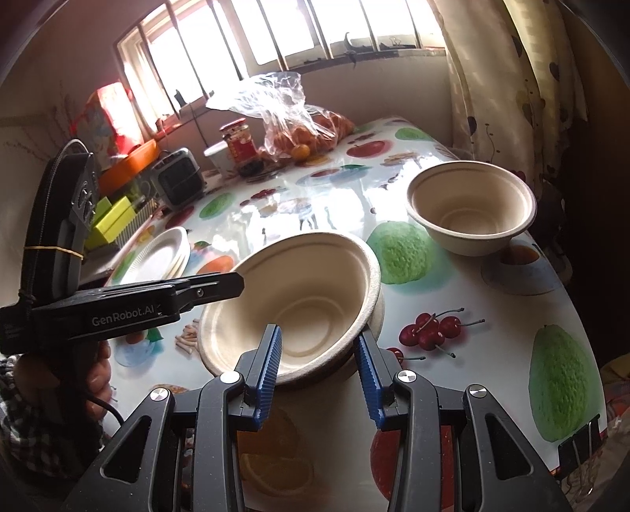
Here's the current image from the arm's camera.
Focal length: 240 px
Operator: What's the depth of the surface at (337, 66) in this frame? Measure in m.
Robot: 0.515 m.
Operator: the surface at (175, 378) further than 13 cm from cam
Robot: Yep.
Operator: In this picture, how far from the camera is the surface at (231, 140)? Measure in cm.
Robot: 46.1 cm.
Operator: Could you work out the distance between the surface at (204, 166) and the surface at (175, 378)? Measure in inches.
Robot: 31.5 in.
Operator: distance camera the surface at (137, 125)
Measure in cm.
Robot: 61.9 cm.
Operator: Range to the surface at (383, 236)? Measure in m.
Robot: 0.252 m.
